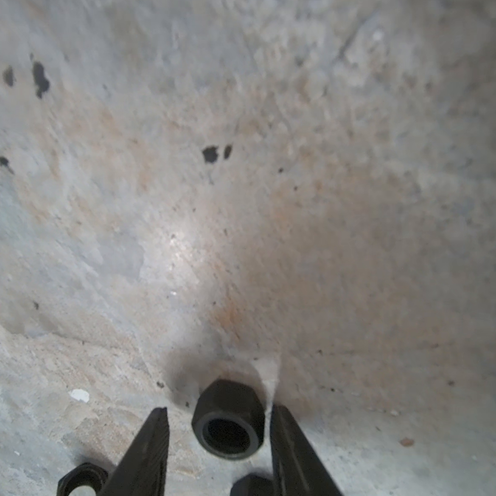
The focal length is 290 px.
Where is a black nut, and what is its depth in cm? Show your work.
Pixel: (228, 417)
Endpoints: (194, 411), (263, 428)
Size in pixels = sqrt((263 - 194)^2 + (428 - 411)^2) = 71 px
Actual size: about 2.2 cm
Depth = focal length * actual size / size in pixels = 290 * 2.2 / 71 = 9.0 cm
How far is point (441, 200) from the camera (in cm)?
6.4
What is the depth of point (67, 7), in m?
0.066
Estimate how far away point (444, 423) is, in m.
0.086
